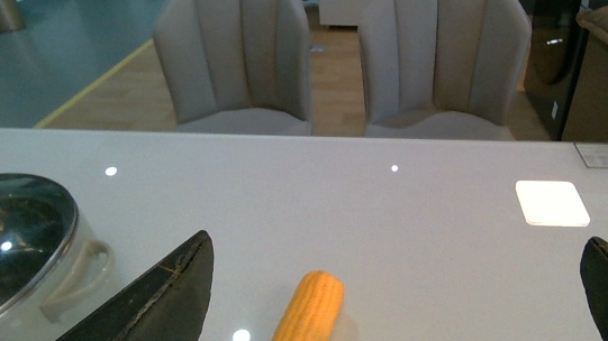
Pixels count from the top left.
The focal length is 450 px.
Q1. up or down, end-effector frame, gripper line to the corn, how far
A1. A correction of 28.8 centimetres down.

Q2. Is the pot at pixel <59, 273> at a distance of less than 50 centimetres from the tips of the gripper fingers? Write 1 for yes and 0 for no.
A2. 1

Q3. Relative to my gripper, is the corn on the left or the right?
A3. The corn? left.

Q4. How far past the fingertips, in the pointing direction, is the corn?
A4. I'd say 20.0 centimetres.

